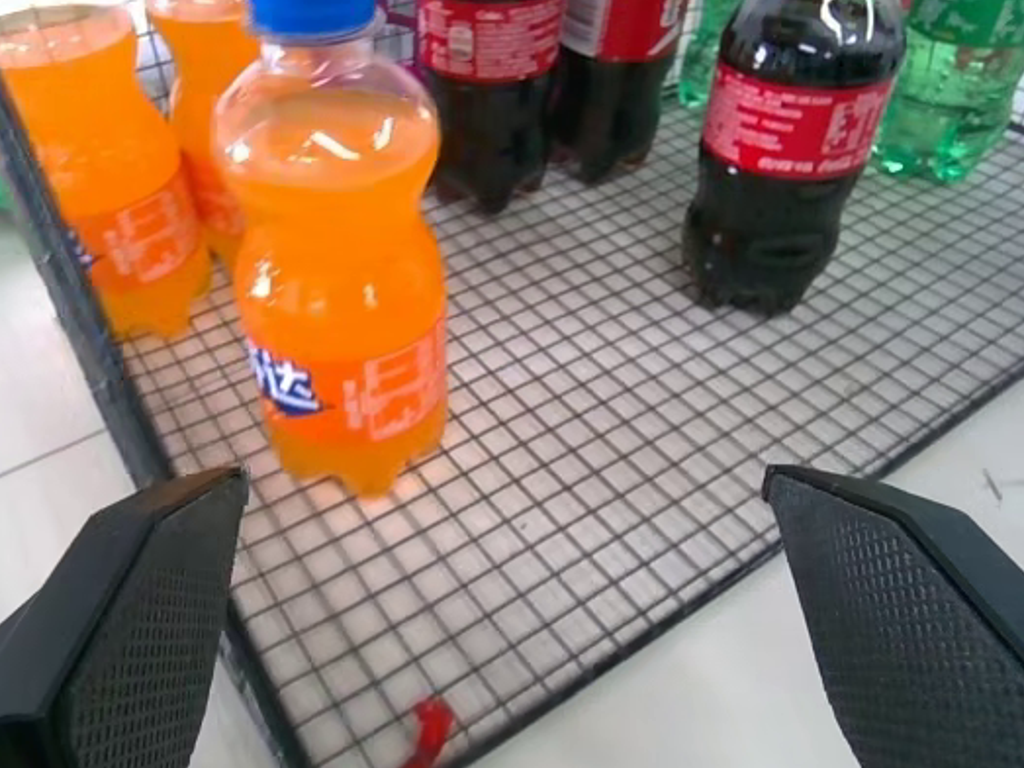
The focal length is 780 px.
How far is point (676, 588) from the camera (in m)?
0.23
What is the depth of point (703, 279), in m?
0.32
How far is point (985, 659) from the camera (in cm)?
6.4
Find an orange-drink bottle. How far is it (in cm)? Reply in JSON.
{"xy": [325, 132], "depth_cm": 17.9}
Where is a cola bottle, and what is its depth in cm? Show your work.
Pixel: (813, 48)
Endpoints: (712, 94), (869, 150)
Apparent span = sqrt((869 - 712)^2 + (150 - 94)^2) = 167 px
Real span: about 5.8 cm
Distance = focal length * real span / apparent span = 780 * 5.8 / 167 = 27.1 cm
